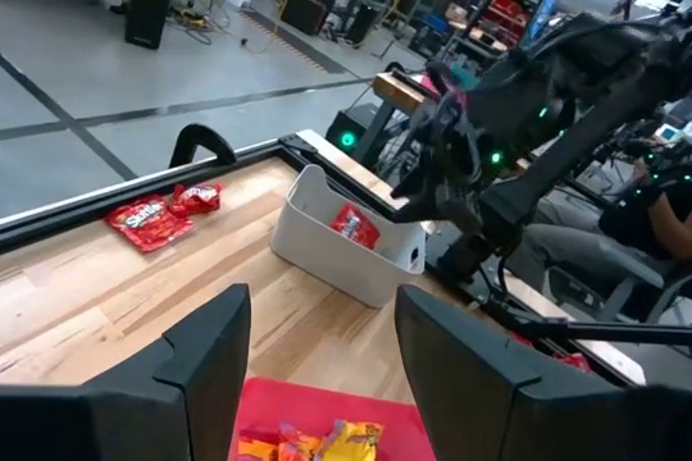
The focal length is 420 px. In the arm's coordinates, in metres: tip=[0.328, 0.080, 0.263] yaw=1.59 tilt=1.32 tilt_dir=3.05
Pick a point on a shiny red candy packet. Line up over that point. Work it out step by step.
Shiny red candy packet: at (142, 219)
Going straight down, the gripper lands: below the image
Offset right in the image ≈ -0.093 m
Offset up in the image ≈ 0.328 m
Image right, in the arm's axes = (cos(yaw), sin(yaw)) = (cos(1.59), sin(1.59)) = (-0.019, 1.000)
Image up, in the arm's axes = (-sin(yaw), cos(yaw)) = (-1.000, -0.019)
Move = offset right × image right + offset up × image up = -0.093 × (-0.019, 1.000) + 0.328 × (-1.000, -0.019) = (-0.326, -0.099) m
New position = tip + move = (0.328, 0.080) + (-0.326, -0.099) = (0.002, -0.019) m
Distance to move = √((-0.326)² + (-0.099)²) = 0.341 m
Already lined up (within 0.02 m)? 0.341 ≥ 0.02, so no
